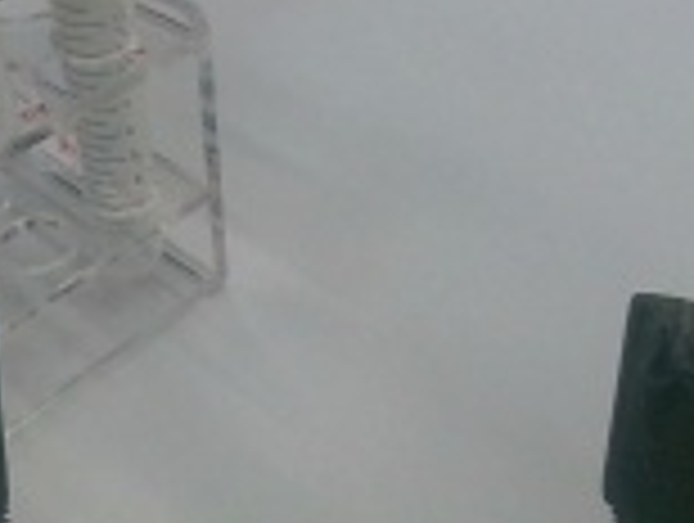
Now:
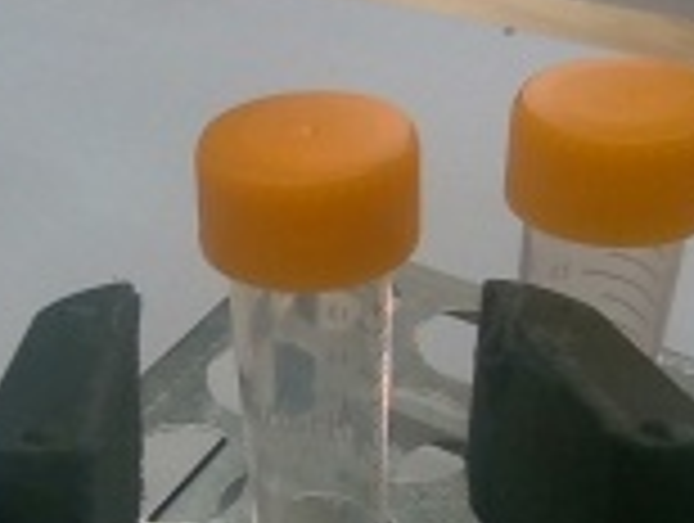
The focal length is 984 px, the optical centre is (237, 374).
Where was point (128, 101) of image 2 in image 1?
[544, 84]
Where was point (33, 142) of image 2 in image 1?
[432, 136]
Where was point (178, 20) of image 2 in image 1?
out of view
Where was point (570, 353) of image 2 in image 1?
on the gripper
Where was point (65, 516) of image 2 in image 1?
on the gripper
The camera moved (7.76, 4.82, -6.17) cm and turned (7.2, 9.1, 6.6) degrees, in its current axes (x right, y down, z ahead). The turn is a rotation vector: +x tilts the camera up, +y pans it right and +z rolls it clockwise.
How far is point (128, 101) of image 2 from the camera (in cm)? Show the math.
Match in image 1: (544, 84)
Lens distortion: small
Corrected for the turn = (544, 84) rotated by (-7.2, -9.1, -6.6) degrees = (347, 199)
Parallax in x = 347 - 128 = 219 px
Pixels from centre = 347 - 237 = 110 px
Depth = (focal length * move right - pixels from centre * move ahead) / parallax = (984 * 7.76 - 110 * (-6.17)) / 219 = (7635.84 - (-678.7)) / 219 = 8314.54 / 219 = 38.0 cm
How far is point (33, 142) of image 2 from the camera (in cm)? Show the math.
Match in image 1: (432, 136)
Lens distortion: small
Corrected for the turn = (432, 136) rotated by (-7.2, -9.1, -6.6) degrees = (250, 255)
Parallax in x = 250 - 33 = 217 px
Pixels from centre = 250 - 237 = 13 px
Depth = (focal length * move right - pixels from centre * move ahead) / parallax = (984 * 7.76 - 13 * (-6.17)) / 217 = (7635.84 - (-80.21)) / 217 = 7716.05 / 217 = 35.6 cm
